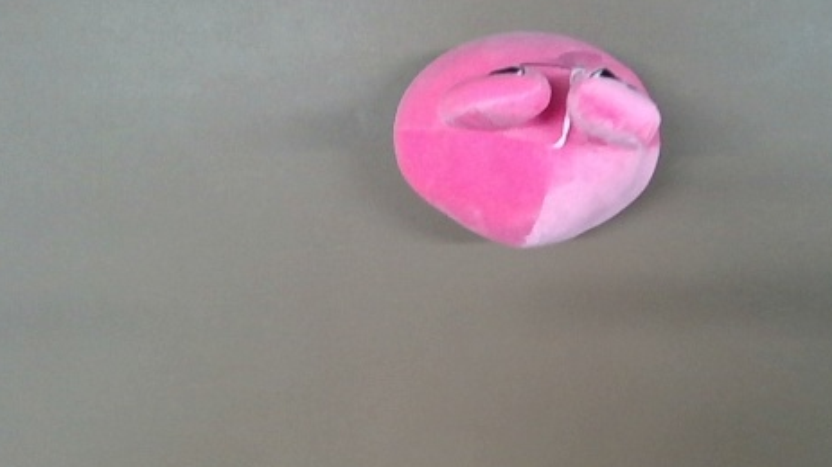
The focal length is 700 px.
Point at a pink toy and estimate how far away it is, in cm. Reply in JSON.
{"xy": [523, 132], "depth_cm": 40.4}
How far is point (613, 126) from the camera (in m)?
0.380
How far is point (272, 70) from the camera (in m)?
0.549
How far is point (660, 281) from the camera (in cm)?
57.5
